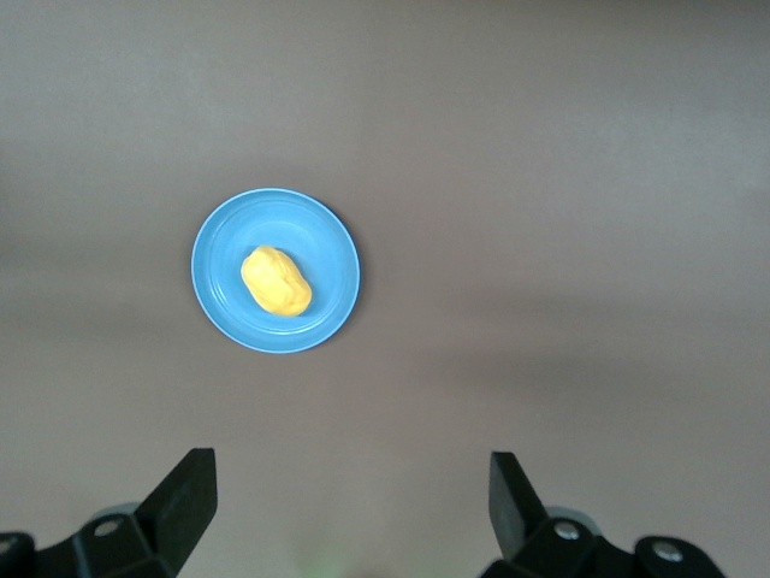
the blue plate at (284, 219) in-plane gripper correction (millimetres) ... left: 107, then up: 98
the yellow potato in-plane gripper correction (millimetres) ... left: 116, then up: 34
gripper advance to level with the blue plate (millimetres) ... 401
axial distance tip to the yellow potato (millimetres) ... 362
